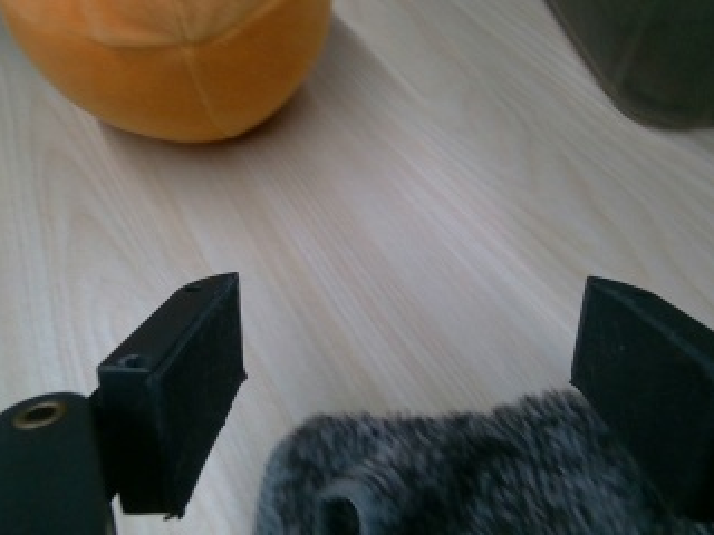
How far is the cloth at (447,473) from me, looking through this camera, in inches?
4.7 in
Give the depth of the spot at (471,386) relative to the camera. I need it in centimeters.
15.6 cm
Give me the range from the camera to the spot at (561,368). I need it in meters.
0.158 m
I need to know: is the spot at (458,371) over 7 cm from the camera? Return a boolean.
true
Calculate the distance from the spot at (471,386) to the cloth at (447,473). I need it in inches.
1.6 in
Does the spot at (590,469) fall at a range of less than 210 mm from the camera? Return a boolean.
true
